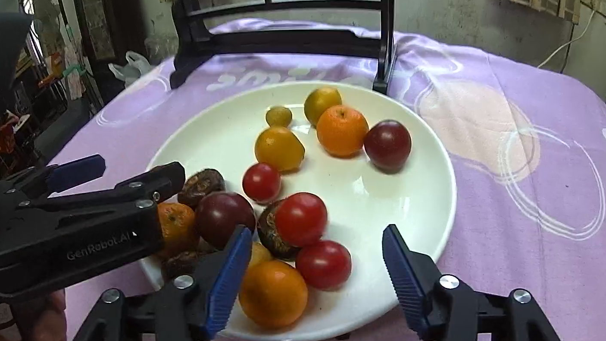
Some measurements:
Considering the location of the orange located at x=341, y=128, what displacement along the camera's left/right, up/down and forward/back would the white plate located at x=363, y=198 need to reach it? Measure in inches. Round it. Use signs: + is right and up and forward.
(-1, +2, +1)
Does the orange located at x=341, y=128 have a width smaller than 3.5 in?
yes
